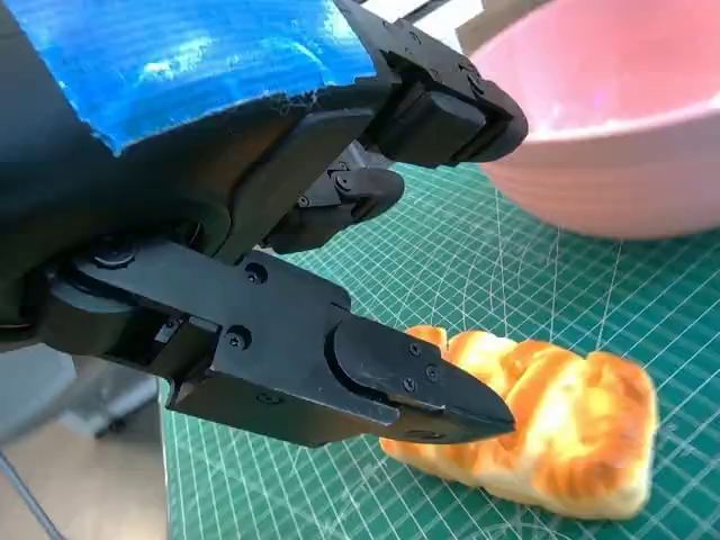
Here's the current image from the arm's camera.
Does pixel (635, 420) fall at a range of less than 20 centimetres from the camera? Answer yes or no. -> yes
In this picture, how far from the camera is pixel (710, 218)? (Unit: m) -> Somewhere near 0.179 metres.
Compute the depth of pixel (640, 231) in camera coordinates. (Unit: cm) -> About 19.6 centimetres from the camera.
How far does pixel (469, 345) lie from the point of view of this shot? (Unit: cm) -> Close to 17.5 centimetres.
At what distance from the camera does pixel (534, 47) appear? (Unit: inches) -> About 11.7 inches.
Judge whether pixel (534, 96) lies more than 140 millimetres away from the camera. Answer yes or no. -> yes
